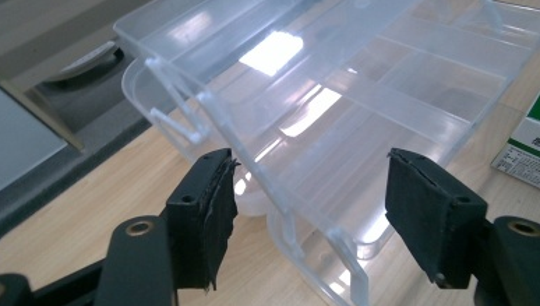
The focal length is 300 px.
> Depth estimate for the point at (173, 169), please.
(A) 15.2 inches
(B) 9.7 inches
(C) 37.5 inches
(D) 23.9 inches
(A)
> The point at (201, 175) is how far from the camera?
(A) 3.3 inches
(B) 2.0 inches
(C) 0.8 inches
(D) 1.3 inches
(A)
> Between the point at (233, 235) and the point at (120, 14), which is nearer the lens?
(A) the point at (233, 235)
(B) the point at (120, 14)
(A)
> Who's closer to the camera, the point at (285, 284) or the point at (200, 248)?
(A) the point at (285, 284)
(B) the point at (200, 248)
(B)
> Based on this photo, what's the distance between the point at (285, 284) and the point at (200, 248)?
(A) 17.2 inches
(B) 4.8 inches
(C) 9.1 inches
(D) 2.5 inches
(C)
